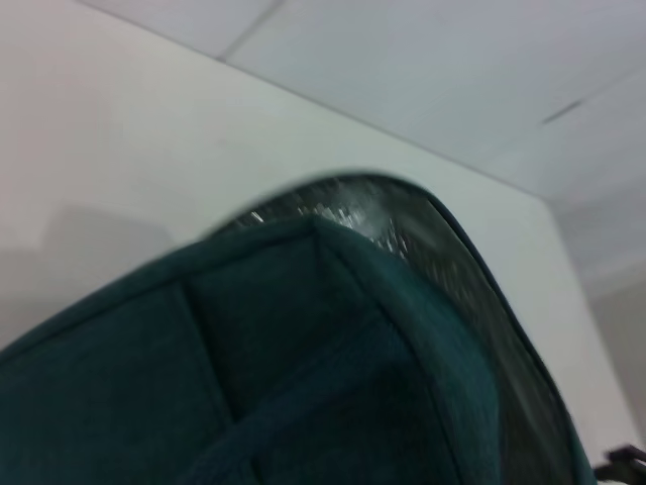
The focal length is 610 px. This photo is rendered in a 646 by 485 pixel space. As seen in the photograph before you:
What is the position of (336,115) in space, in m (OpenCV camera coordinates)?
(0.019, -0.124, 0.589)

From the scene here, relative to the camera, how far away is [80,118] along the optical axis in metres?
0.374

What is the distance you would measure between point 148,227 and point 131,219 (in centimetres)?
1.2

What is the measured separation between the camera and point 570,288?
2.848 feet

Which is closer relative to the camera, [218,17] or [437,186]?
[218,17]

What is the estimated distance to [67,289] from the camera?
320 millimetres

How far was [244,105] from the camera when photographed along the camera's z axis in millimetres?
497

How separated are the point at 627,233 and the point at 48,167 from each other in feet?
3.657

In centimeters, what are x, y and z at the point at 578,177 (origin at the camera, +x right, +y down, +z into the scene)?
(36.5, -9.5, 86.3)

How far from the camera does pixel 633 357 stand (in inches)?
63.72

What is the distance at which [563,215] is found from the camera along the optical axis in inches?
39.51

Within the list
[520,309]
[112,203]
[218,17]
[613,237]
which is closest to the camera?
[112,203]

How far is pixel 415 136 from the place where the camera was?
661mm

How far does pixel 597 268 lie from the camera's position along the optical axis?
1370mm

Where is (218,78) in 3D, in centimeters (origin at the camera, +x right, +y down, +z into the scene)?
(-7.7, -13.2, 48.7)

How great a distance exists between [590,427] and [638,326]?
3.330 feet

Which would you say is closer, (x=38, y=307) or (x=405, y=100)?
(x=38, y=307)

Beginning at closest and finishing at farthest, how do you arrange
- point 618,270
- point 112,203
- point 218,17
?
point 112,203
point 218,17
point 618,270

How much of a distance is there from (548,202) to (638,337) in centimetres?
88.7

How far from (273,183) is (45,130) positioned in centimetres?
17.7

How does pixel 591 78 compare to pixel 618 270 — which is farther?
pixel 618 270

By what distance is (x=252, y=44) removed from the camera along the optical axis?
48.2cm

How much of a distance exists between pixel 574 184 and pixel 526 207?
0.285ft
